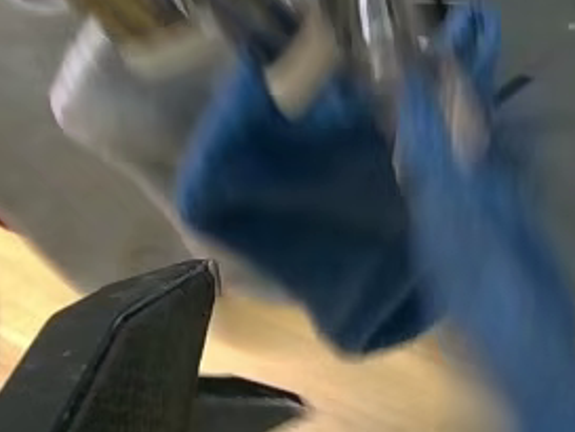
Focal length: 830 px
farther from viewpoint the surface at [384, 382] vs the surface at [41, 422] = surface at [384, 382]
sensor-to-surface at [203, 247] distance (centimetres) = 21.1
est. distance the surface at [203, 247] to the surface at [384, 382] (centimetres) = 15.9
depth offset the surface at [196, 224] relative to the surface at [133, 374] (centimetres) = 12.0
